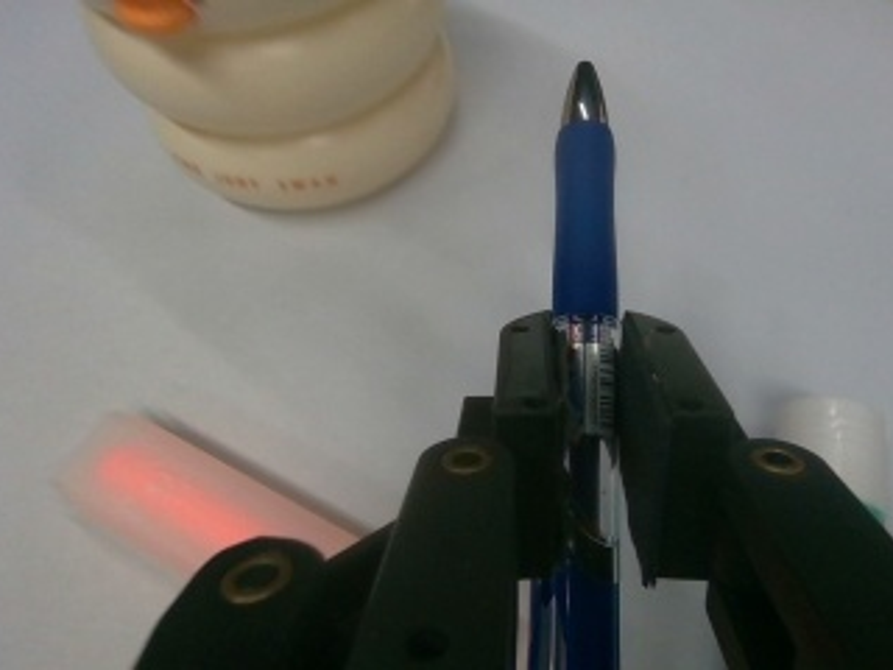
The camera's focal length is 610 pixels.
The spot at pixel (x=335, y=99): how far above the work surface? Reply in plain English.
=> It's 4.7 centimeters up.
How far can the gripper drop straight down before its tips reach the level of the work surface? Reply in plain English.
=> The tips are 6.1 centimeters up.
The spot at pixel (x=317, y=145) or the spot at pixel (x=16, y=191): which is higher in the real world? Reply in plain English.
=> It's the spot at pixel (x=317, y=145).
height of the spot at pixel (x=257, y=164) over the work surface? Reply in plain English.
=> Its height is 2.9 centimeters.
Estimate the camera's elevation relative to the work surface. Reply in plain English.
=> It's 16.3 centimeters up.
